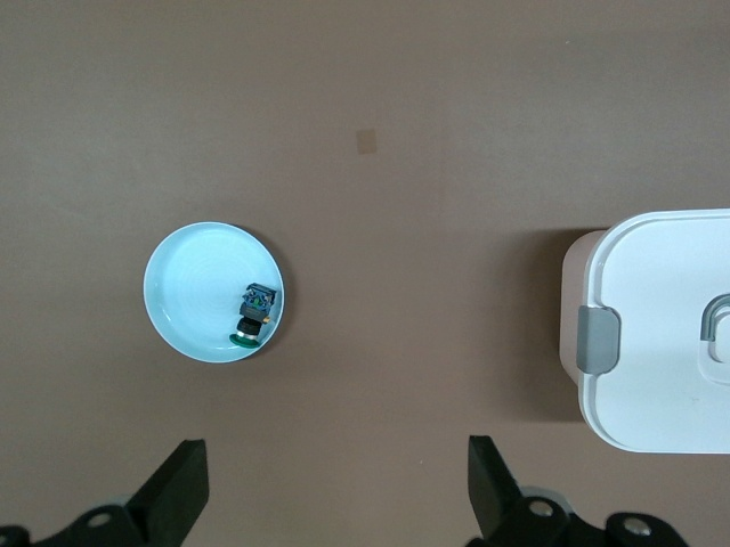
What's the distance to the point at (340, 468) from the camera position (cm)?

61.5cm

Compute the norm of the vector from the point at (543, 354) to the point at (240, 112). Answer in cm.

49.8cm

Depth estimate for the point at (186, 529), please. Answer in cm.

13.4cm

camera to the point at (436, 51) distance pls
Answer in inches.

20.9in

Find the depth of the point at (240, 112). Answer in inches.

21.8in

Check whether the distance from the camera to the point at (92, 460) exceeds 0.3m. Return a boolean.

true

